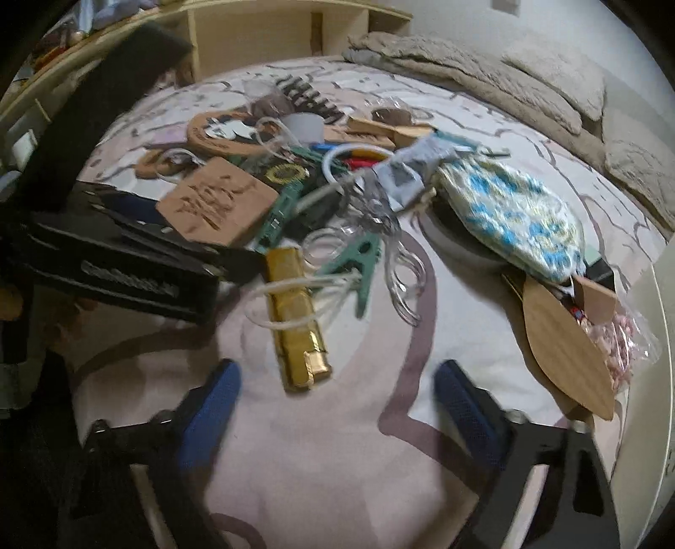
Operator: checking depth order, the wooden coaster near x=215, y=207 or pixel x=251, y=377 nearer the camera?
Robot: pixel x=251, y=377
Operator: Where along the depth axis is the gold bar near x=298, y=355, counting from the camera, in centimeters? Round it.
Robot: 11 centimeters
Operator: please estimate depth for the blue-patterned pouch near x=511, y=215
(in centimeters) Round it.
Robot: 13 centimeters
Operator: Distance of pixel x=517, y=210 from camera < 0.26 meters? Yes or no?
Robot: yes
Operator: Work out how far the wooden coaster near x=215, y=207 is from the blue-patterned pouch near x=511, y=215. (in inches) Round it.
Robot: 7 inches
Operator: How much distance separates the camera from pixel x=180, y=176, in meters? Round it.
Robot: 0.21 meters
